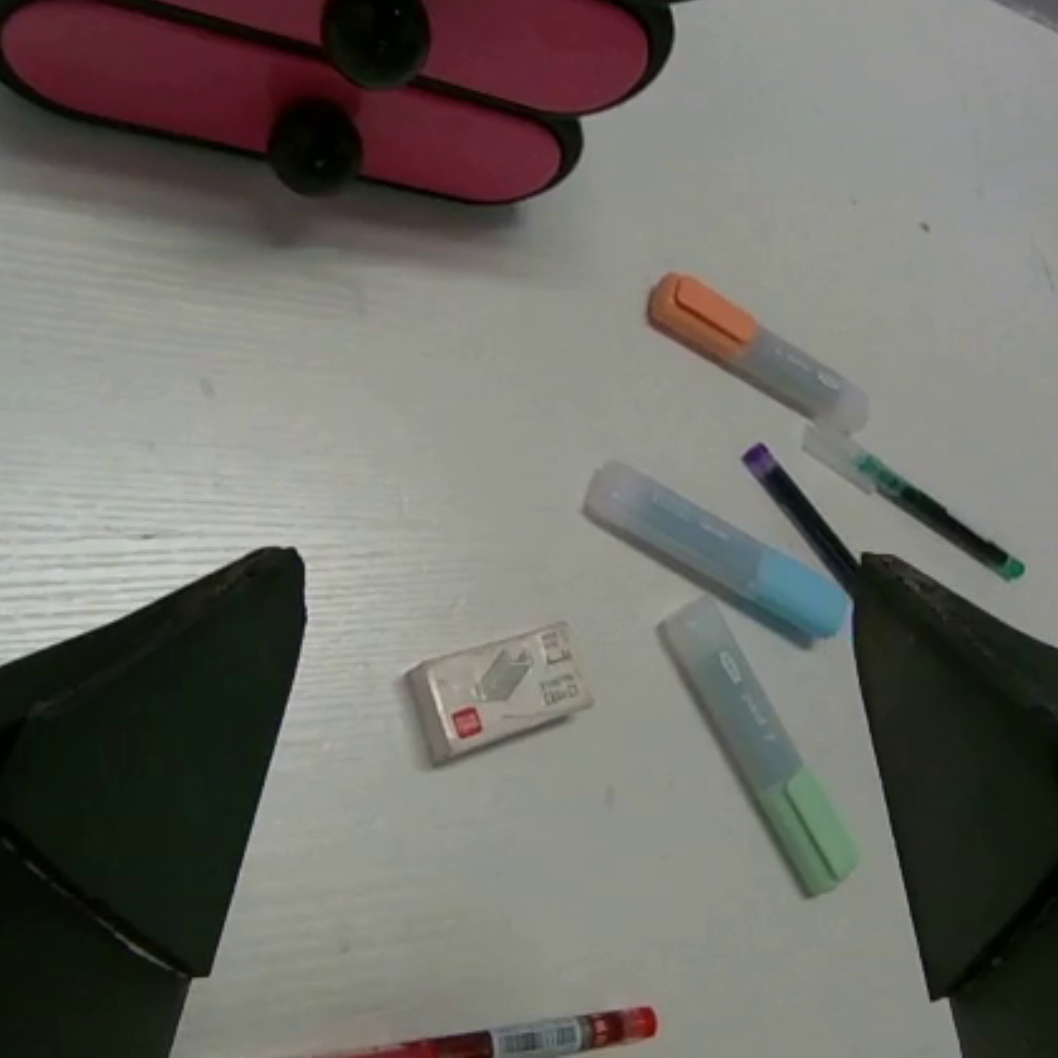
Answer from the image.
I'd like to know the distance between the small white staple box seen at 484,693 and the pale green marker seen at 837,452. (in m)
about 0.218 m

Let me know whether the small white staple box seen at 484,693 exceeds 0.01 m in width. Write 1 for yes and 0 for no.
1

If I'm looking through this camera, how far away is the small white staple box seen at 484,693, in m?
about 0.312 m

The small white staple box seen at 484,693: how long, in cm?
about 5.5 cm

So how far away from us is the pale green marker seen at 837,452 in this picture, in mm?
about 456 mm

